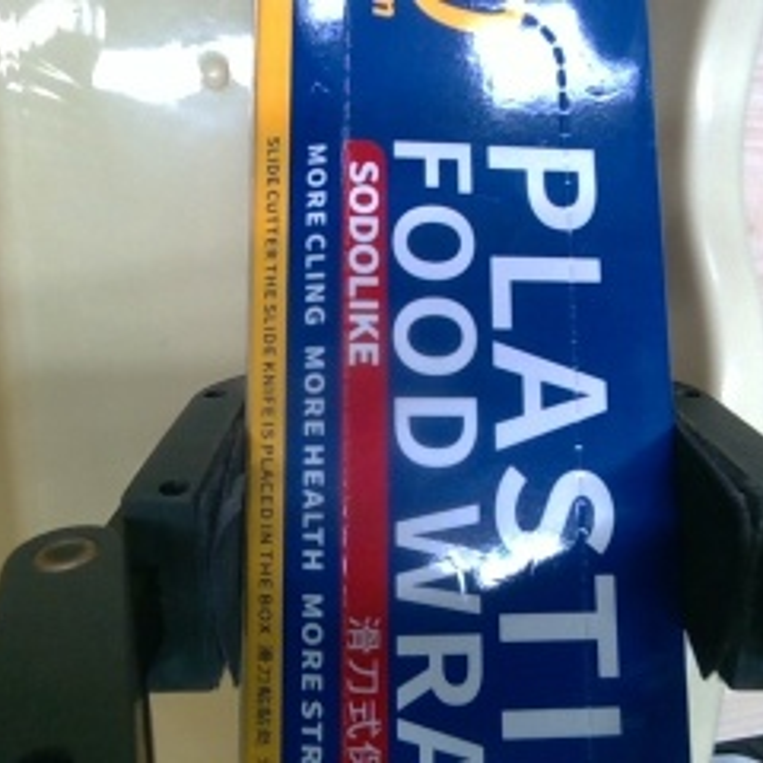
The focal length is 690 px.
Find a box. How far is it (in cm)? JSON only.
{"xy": [465, 637], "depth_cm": 8.0}
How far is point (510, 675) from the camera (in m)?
0.080
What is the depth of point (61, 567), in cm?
6.5
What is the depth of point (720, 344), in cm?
9.8
